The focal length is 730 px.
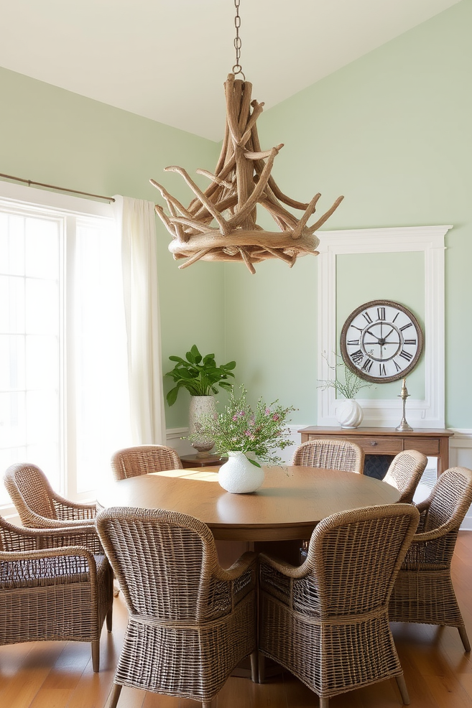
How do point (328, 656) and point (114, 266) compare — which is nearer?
point (328, 656)

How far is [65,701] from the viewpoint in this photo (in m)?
3.05

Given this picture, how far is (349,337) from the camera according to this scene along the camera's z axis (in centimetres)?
645

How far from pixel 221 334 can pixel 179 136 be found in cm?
179

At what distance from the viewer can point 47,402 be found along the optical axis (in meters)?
4.92

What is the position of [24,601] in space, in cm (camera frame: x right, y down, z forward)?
(-98, 114, 336)

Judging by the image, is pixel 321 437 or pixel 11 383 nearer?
pixel 11 383

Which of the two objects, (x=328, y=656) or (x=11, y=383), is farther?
(x=11, y=383)

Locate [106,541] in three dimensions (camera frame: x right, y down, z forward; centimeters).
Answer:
(-49, 71, 278)

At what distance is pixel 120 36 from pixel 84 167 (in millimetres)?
902

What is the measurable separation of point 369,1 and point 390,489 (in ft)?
12.7

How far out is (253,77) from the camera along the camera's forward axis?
6.12 meters

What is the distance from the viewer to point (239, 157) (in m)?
3.12

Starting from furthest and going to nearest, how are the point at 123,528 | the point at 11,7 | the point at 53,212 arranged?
the point at 53,212 → the point at 11,7 → the point at 123,528

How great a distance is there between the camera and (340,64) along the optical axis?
6455mm

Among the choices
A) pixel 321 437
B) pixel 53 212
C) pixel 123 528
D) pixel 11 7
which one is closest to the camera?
pixel 123 528

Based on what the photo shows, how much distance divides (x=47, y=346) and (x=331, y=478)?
2.15 meters

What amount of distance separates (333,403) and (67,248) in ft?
8.99

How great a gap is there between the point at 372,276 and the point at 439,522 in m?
3.15

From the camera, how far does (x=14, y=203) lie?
15.1 feet

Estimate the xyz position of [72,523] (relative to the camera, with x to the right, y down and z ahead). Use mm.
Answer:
(-833, 865, 3702)

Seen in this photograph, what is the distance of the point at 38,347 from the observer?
4.85m

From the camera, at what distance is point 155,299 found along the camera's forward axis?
215 inches
